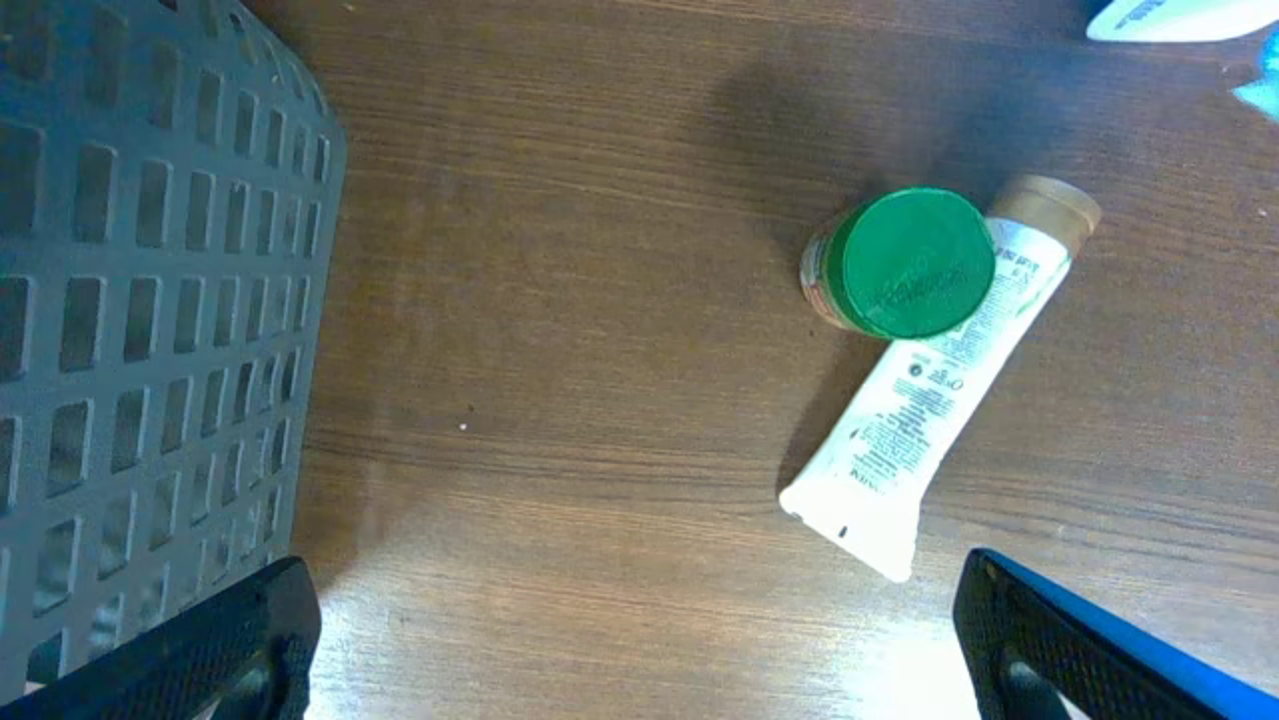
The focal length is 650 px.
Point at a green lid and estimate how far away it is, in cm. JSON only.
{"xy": [912, 249], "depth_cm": 27.6}
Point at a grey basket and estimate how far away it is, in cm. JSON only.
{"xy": [174, 143], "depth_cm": 20.9}
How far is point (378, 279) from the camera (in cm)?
36.6
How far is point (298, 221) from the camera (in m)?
0.312
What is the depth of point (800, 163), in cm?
35.5
